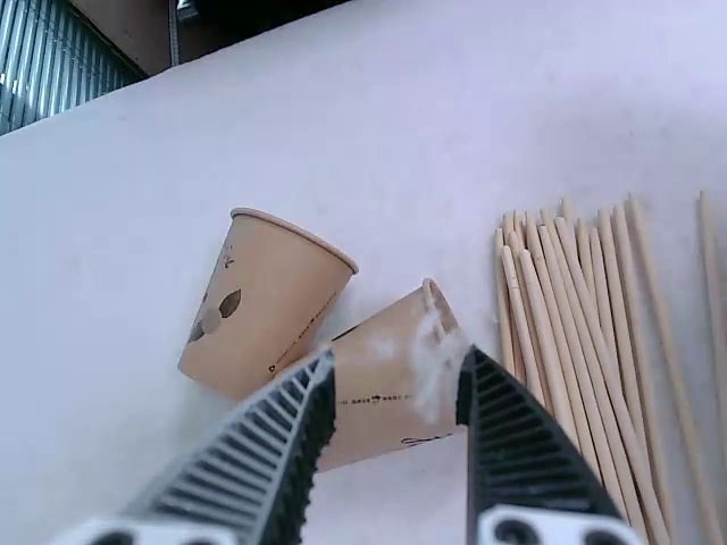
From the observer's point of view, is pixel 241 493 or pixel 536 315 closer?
pixel 241 493

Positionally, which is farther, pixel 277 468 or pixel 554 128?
pixel 554 128

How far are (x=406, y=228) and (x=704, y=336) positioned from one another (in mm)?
152

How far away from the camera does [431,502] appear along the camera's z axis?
0.239m

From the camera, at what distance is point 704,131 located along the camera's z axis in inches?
10.58

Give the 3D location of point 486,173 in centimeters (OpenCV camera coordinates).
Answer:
(7.4, -5.3, 28.8)

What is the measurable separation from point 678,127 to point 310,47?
0.222m

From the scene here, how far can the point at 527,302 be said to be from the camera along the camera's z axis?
25.7 cm

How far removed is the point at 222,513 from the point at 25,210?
0.352 m

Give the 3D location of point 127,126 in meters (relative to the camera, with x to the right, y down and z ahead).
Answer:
(-0.157, -0.097, 0.358)

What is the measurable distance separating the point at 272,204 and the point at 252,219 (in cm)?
7.7

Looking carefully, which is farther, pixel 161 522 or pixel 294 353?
pixel 294 353

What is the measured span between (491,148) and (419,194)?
0.048m

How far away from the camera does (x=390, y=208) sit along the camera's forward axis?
0.969 ft

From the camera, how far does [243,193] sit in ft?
1.050

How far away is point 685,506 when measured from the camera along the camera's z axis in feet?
0.706

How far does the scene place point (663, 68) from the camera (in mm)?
283

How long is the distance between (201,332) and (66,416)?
12.8cm

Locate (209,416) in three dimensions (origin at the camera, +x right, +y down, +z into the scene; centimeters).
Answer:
(-7.8, 8.0, 27.7)

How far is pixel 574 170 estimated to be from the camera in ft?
0.912

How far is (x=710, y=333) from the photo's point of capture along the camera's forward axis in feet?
0.781
